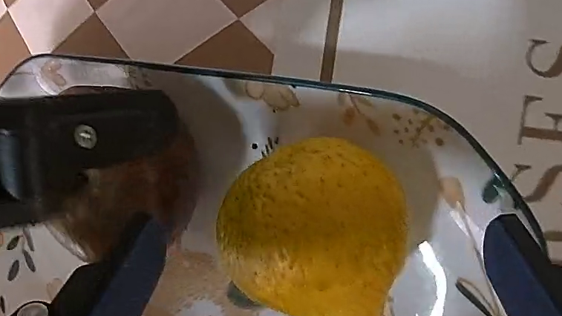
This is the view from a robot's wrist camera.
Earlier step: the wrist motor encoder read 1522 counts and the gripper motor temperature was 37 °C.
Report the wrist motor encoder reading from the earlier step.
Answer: The wrist motor encoder read 1522 counts.
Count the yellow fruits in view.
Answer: There is one yellow fruit.
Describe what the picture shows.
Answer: A bumpy yellow fruit and a blurry brownish round object sit in a white dish with a leafy pattern, with black gripper parts around the edges.
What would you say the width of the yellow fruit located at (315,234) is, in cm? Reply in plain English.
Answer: The yellow fruit located at (315,234) is roughly 5.3 cm across.
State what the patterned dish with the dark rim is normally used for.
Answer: Holding or serving food.
